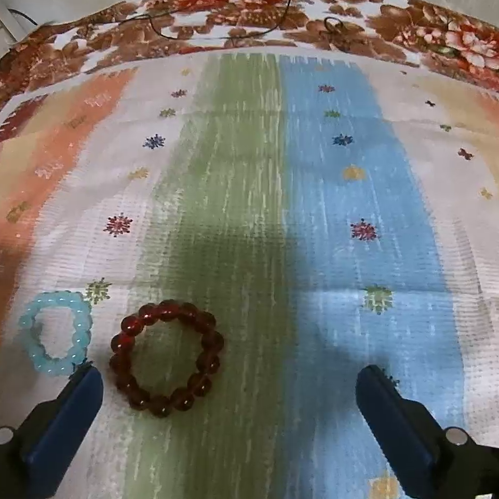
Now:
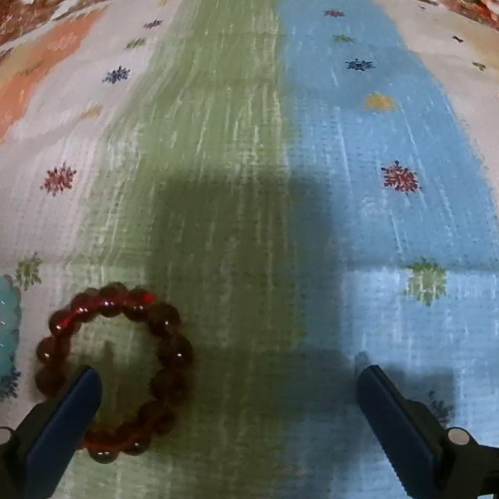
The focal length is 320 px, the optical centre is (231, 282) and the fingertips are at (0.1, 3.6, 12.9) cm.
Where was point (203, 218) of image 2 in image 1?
[229, 260]
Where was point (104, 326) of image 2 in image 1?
[161, 327]
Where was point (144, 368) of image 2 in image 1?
[190, 352]
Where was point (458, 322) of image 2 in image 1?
[401, 325]
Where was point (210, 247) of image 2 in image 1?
[234, 278]
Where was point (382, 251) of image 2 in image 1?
[347, 280]
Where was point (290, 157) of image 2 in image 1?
[286, 218]
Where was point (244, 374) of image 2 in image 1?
[256, 355]
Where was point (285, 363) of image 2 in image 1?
[283, 348]
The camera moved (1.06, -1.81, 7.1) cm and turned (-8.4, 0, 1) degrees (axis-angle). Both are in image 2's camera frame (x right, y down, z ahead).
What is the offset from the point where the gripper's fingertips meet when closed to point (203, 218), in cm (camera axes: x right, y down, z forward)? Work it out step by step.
In image 1: (229, 260)
Lens distortion: small
Without the rotation = (229, 260) rotated by (8.4, 0, -1) degrees = (228, 212)
Parallax in x = 228 − 203 = 25 px
Pixels from centre = 228 − 231 = -3 px
Depth = (focal length × move right − pixels from centre × move ahead) / parallax = (320 × 1.06 − (-3) × 7.1) / 25 = (339.2 − (-21.3)) / 25 = 360.5 / 25 = 14.4 cm
Right of the camera = (x − centre x) × depth / focal length = (203 − 231) × 14.4 / 320 = -1.3 cm
Down from the camera = (y − centre y) × depth / focal length = (218 − 282) × 14.4 / 320 = -2.9 cm
From the fingertips = (right, down, depth) − fingertips = (-1.3, -2.9, 14.4) − (0.1, 3.6, 12.9) = (-1.4, -6.5, 1.5) cm
Is that point where the fingertips would close? no
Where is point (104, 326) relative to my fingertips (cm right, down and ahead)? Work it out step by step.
In image 1: (161, 327)
Lens distortion: too large to triangulate
Depth by eye ≈ 12.7 cm
Right of the camera ≈ -5.4 cm
Down from the camera ≈ 1.9 cm
From the fingertips = (right, down, depth) − fingertips = (-5.4, 1.9, 12.7) − (0.1, 3.6, 12.9) = (-5.5, -1.7, -0.2) cm
Is that point where the fingertips would close? no
